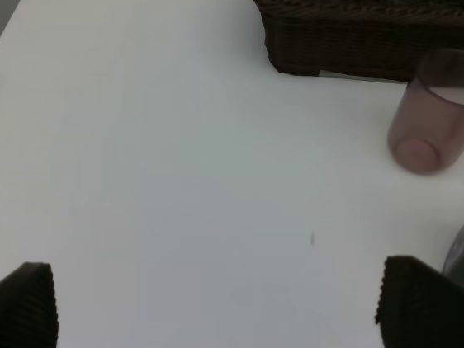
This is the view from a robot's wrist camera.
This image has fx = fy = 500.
**Give me the in-plane correction for aiming the gripper at the dark basket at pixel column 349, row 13.**
Just 12.8 centimeters to the right and 1.5 centimeters up.

**Is the cup left or right of the gripper, and by how much?**
Approximately 18.2 centimeters to the right.

**In this picture, how far from the camera is the dark basket?**
That's 44.6 centimeters.

**If the hand keeps moving straight where it points, how far until the fingertips are level with the cup?**
It's 28.8 centimeters.

